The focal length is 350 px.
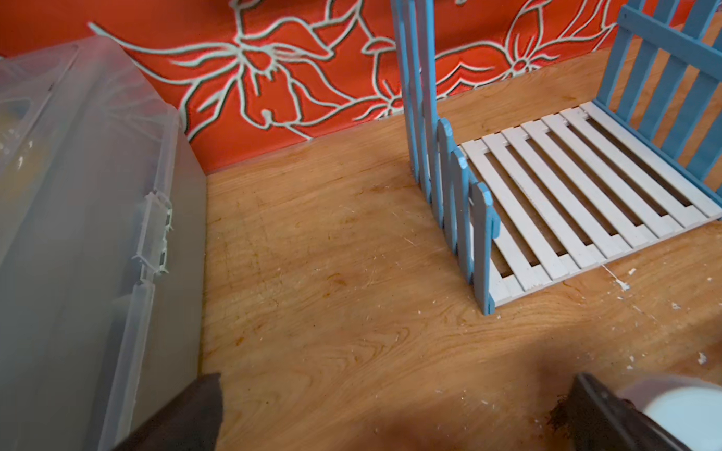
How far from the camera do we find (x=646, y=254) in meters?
0.343

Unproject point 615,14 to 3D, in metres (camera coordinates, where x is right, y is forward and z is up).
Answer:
(0.451, 0.555, 0.349)

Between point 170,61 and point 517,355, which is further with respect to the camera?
point 170,61

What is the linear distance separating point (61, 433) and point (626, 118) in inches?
23.99

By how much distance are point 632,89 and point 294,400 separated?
50.9 cm

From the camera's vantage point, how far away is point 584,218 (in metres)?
0.365

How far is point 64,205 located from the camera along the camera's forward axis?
26.4 cm

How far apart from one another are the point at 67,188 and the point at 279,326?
0.687 ft

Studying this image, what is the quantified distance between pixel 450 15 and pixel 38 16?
1.626ft

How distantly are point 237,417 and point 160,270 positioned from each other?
5.55 inches

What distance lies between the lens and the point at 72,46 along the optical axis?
354mm

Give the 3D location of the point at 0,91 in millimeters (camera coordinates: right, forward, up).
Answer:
(-296, 307, 105)

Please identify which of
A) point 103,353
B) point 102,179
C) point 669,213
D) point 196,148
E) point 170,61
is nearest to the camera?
point 103,353

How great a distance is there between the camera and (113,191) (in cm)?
31.2

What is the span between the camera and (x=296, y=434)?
0.322 metres

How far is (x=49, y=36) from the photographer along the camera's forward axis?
40.1 centimetres

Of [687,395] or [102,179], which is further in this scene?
[102,179]

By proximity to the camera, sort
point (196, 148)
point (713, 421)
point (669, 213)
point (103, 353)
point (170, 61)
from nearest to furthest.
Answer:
point (713, 421), point (103, 353), point (669, 213), point (170, 61), point (196, 148)

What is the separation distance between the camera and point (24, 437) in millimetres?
207

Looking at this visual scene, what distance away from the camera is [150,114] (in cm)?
39.6

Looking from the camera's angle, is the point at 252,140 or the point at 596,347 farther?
the point at 252,140

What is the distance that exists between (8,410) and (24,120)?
19.0 centimetres

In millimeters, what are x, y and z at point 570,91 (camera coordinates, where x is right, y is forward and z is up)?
(334, 515, 199)
